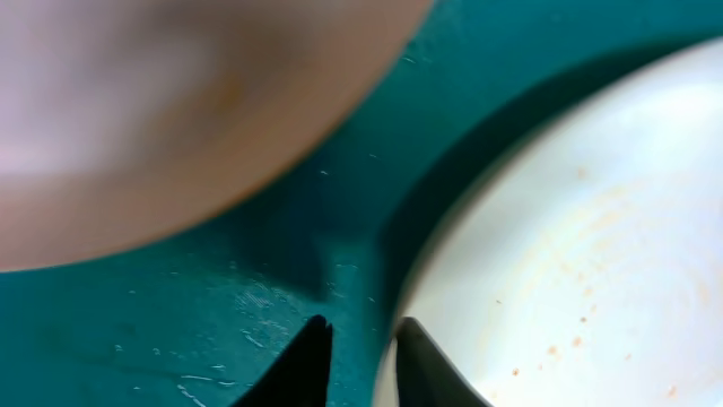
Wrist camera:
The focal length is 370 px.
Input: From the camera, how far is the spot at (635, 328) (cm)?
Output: approx. 12.6 cm
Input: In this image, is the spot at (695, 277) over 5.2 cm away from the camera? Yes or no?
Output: yes
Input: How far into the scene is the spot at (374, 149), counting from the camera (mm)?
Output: approx. 95 mm
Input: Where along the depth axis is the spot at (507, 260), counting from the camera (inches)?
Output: approx. 4.3 in
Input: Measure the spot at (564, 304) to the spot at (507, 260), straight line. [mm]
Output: approx. 28 mm
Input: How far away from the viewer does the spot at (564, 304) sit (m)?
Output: approx. 0.118 m
